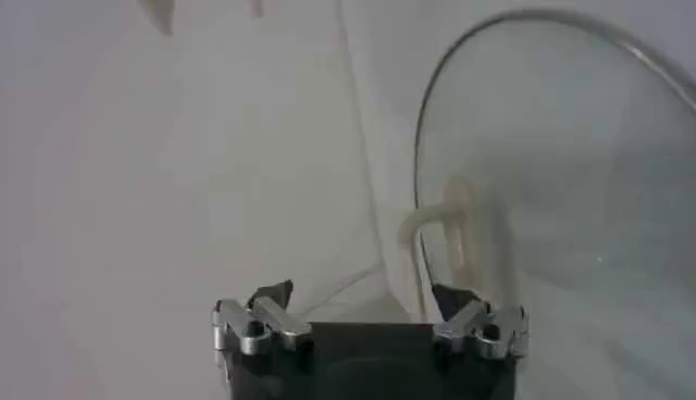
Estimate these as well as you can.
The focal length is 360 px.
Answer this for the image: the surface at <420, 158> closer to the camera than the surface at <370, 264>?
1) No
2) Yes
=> 2
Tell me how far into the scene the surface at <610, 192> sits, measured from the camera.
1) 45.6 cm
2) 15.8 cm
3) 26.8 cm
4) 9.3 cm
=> 2
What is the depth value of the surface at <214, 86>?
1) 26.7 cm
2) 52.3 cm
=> 2
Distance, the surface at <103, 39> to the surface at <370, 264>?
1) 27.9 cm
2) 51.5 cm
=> 2
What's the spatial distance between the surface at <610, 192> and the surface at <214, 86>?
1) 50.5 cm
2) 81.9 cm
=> 1
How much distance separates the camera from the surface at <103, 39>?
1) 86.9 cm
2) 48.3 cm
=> 2
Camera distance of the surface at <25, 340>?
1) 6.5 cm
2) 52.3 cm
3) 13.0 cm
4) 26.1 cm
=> 2
